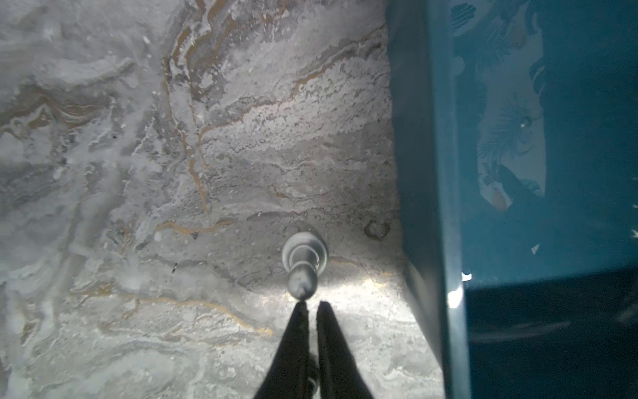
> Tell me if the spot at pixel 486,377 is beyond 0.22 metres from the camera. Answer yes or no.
No
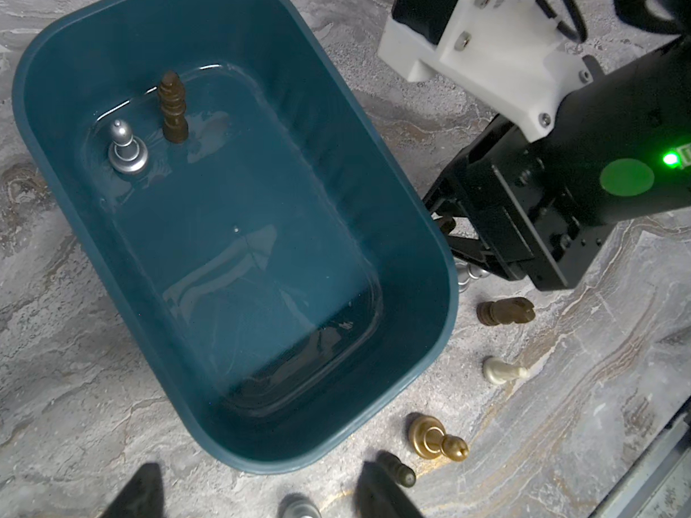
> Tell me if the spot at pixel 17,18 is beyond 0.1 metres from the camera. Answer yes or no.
Yes
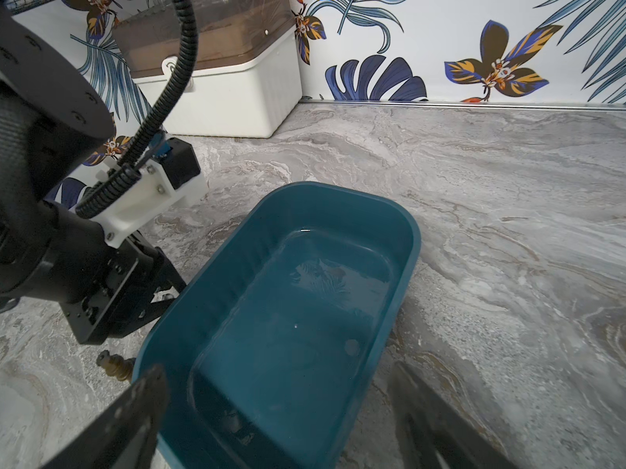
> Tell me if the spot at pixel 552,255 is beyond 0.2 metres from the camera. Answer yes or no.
Yes
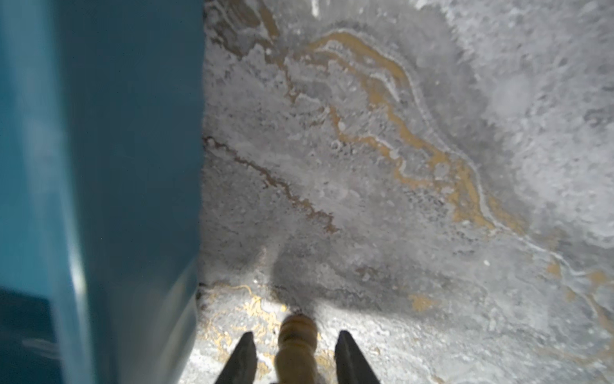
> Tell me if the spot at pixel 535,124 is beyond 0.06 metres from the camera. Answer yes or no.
Yes
